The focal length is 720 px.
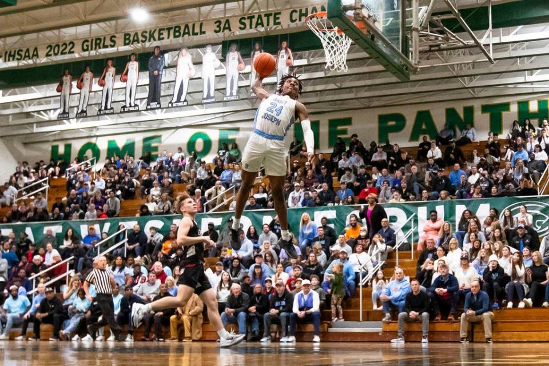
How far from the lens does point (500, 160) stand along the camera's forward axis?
22.8 m

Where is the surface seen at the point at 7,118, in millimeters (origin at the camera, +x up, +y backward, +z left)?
(3139, -34969, 12901)

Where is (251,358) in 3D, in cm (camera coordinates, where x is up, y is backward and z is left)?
(-159, -655, 21)

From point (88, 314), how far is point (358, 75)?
15.2 metres

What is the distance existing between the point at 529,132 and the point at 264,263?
11350 millimetres

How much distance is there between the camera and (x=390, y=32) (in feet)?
44.2

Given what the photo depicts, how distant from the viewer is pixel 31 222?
2325cm

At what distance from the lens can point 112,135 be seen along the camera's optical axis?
115 feet

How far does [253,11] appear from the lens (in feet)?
70.9

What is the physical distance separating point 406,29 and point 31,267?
42.7ft

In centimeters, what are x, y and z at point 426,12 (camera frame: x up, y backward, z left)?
(347, -1473, -309)

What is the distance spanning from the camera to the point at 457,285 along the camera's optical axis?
46.9ft

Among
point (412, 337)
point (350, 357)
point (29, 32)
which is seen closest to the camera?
point (350, 357)

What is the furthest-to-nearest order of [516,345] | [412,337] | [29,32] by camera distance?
[29,32] > [412,337] > [516,345]

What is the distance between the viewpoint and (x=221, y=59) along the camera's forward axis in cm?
2259

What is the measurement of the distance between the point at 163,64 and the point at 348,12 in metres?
9.90

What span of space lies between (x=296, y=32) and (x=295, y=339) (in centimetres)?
955

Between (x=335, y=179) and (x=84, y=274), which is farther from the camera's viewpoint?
(x=335, y=179)

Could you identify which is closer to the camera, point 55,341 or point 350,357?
point 350,357

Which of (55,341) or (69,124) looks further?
(69,124)

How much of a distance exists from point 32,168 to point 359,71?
707 inches

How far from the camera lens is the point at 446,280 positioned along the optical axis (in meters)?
14.4

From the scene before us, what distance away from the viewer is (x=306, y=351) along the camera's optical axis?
8.31 metres
